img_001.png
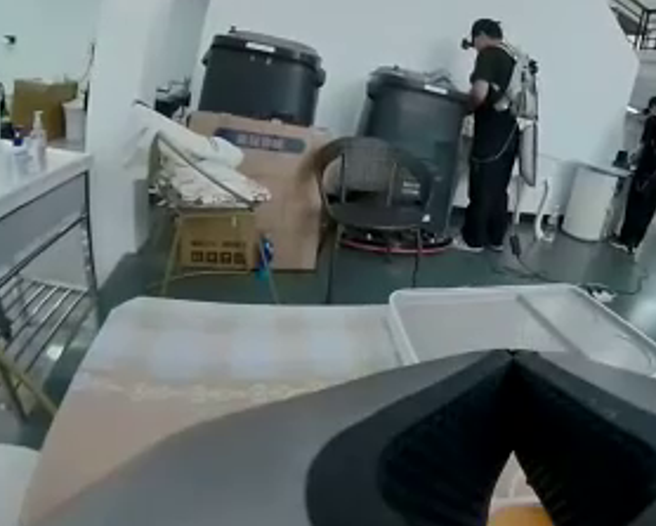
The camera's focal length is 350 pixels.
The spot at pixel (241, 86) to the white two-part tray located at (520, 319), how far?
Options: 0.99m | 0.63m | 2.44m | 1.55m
1.55m
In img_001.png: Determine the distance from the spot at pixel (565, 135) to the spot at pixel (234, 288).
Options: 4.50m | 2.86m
2.86m
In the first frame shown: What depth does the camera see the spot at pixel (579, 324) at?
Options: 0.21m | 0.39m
0.39m
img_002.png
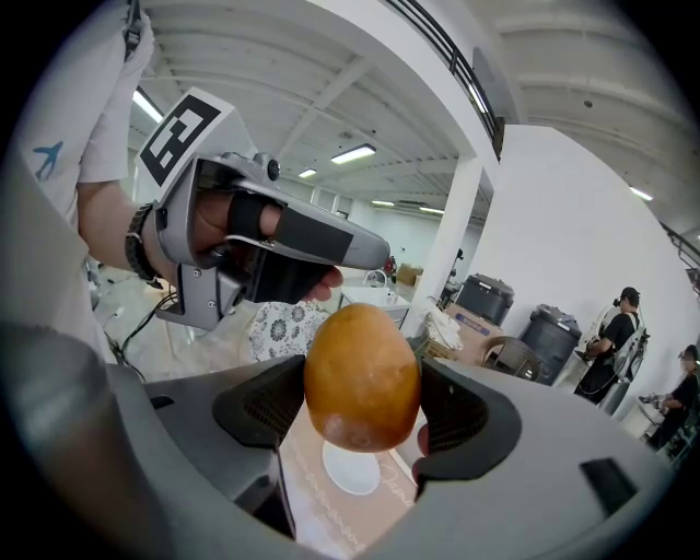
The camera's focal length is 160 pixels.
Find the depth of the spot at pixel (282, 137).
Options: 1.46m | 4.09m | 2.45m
2.45m
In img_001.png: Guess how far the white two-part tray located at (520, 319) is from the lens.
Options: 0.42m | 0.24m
0.42m
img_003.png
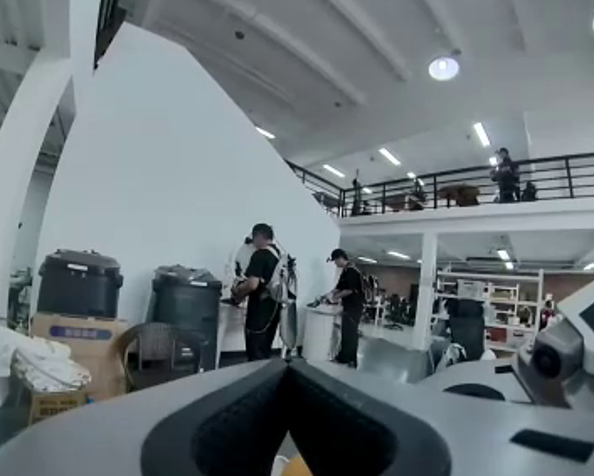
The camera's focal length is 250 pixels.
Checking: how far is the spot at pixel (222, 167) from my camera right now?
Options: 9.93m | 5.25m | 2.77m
2.77m
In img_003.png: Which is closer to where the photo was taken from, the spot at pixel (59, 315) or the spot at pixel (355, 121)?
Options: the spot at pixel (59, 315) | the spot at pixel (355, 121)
the spot at pixel (59, 315)
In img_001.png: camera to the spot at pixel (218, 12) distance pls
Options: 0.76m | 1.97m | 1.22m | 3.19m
1.97m
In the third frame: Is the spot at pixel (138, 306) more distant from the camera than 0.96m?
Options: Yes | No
Yes
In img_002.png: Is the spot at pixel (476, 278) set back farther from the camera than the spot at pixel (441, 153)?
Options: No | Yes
No
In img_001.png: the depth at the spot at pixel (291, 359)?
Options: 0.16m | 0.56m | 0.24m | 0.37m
0.37m
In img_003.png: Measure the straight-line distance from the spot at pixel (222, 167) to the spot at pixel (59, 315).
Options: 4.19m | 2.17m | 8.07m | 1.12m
2.17m
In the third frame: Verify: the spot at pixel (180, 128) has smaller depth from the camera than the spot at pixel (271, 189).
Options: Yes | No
Yes
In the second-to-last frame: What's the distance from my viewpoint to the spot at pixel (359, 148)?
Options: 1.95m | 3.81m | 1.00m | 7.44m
1.95m
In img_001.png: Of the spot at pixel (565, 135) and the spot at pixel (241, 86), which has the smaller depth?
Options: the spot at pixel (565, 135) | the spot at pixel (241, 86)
the spot at pixel (241, 86)
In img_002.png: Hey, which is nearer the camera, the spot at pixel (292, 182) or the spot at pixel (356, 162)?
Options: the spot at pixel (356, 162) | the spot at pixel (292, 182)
the spot at pixel (356, 162)
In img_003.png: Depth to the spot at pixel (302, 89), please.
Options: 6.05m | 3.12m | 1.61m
6.05m
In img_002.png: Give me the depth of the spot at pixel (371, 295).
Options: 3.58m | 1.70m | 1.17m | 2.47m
1.70m
